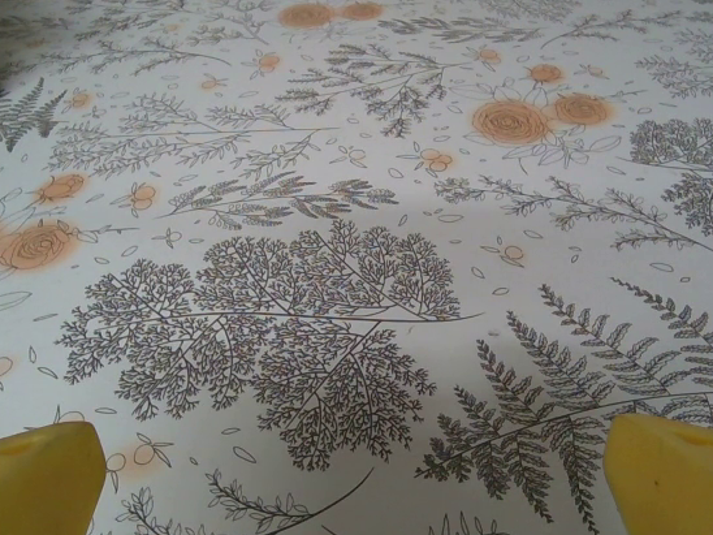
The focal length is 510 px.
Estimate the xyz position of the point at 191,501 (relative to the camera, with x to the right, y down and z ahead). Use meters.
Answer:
(-0.051, 0.072, 0.157)

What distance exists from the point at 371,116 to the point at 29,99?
0.212 metres

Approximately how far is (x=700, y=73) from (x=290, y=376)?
295mm

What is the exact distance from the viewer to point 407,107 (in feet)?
0.928

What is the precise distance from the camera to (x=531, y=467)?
0.160 metres

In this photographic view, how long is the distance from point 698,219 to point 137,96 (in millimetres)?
305

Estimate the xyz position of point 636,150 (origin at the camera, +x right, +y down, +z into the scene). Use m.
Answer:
(0.141, -0.059, 0.253)

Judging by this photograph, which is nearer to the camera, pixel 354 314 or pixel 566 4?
pixel 354 314

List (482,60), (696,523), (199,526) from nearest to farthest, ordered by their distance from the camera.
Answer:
(696,523)
(199,526)
(482,60)

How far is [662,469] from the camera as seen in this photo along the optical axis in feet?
0.263

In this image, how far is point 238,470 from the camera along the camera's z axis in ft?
0.533

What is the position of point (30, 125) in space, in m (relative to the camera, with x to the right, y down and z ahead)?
(-0.189, -0.082, 0.286)

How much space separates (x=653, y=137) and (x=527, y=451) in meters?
0.186

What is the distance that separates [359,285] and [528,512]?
0.322 feet

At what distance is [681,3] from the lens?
351 millimetres

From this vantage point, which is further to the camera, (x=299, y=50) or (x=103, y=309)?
(x=299, y=50)

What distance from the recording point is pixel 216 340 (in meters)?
0.193

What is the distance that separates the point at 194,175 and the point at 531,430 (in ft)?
0.628

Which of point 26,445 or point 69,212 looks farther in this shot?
point 69,212

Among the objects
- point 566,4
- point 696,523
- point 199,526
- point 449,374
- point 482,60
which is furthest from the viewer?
point 566,4

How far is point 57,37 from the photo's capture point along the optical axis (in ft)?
1.163

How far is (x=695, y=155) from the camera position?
0.249 m

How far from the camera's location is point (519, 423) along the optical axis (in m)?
0.169
